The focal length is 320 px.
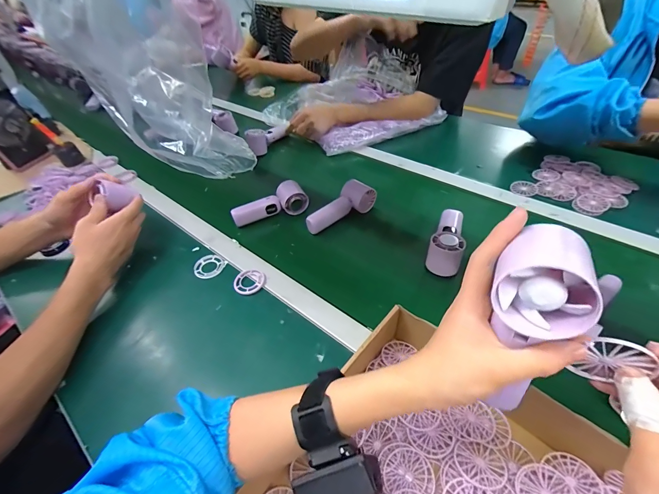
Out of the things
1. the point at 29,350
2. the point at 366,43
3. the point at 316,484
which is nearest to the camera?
the point at 316,484

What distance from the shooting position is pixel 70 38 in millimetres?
381

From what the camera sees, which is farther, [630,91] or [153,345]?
[630,91]

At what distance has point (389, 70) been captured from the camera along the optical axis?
1.049 meters

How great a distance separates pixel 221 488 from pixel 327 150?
2.454 feet

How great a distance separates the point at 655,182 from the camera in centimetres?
77.7

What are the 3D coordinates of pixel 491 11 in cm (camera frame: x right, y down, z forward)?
(7.2, -10.5, 14.3)

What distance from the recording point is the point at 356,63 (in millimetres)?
1041

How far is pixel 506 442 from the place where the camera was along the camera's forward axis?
353mm

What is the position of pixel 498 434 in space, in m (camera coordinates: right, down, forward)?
(0.188, 0.209, 0.358)

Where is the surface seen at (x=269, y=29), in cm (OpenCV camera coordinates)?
(-24.7, -89.6, 132.2)

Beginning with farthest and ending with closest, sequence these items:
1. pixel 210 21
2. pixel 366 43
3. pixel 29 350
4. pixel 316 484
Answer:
pixel 210 21, pixel 366 43, pixel 29 350, pixel 316 484

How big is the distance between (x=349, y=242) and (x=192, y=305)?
1.151 ft

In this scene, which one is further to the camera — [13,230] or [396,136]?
[396,136]

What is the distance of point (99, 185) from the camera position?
1.765 feet

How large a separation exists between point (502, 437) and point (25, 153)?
1.158m

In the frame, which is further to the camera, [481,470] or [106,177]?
[106,177]

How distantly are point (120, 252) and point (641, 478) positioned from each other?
655mm

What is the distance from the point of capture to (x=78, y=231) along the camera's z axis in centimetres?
51.4

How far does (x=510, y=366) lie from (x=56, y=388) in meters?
0.534

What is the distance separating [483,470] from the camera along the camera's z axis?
329 mm

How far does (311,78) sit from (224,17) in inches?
31.06

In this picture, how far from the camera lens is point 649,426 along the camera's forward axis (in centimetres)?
18.8
